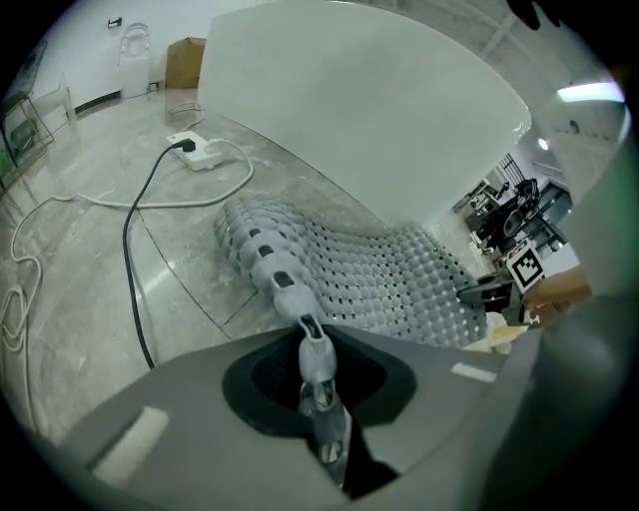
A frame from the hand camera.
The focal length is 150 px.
What is the depth separation between the surface at column 200, row 224 and the surface at column 352, row 229, the farther of the two? No need to be exact. 120 millimetres
Along the viewing direction, how far away is the white power strip at column 200, row 152? No need to be exact. 284 millimetres
What's the camera's distance to the surface at column 392, row 124? No need to be exact. 303 millimetres
